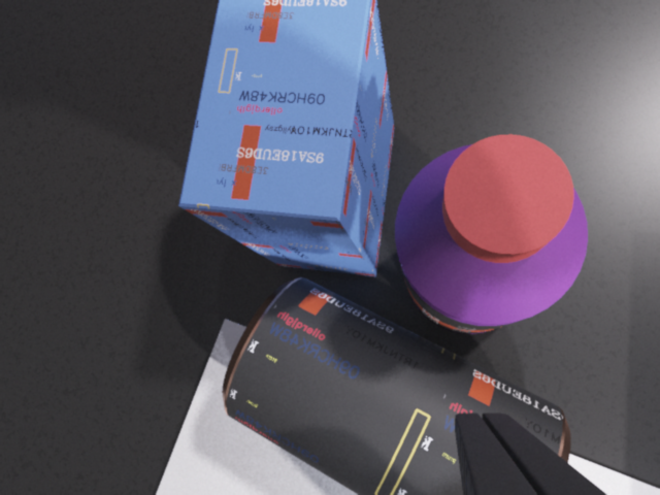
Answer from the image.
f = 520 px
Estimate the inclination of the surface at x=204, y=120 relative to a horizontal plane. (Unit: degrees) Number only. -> 0
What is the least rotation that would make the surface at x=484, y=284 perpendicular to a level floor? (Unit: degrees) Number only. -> 32
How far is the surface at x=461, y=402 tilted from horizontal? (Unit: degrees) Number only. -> 34
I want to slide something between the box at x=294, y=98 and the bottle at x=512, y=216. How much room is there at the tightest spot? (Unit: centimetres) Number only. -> 1.4
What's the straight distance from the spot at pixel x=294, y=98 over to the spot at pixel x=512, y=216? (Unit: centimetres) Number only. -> 7.4
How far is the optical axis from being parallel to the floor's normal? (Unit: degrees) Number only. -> 15
